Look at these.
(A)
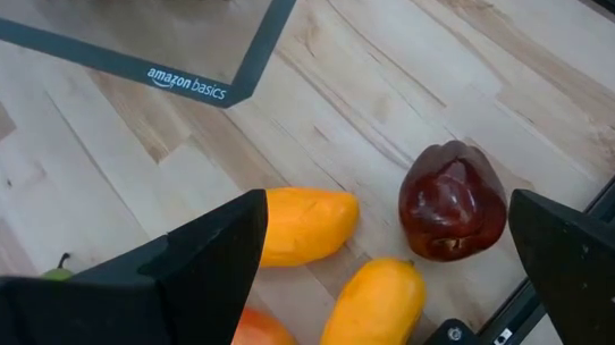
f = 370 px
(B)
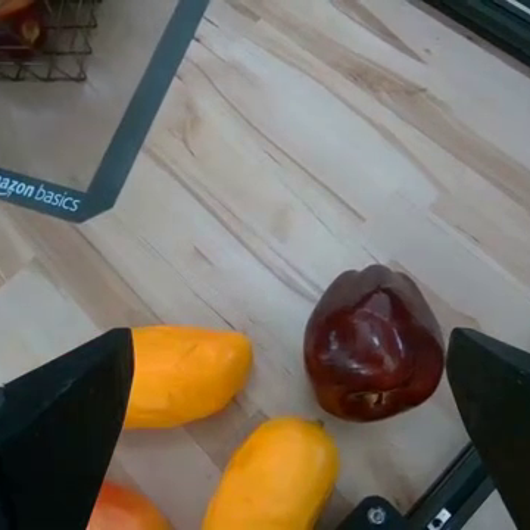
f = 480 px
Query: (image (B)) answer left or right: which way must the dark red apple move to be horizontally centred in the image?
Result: left
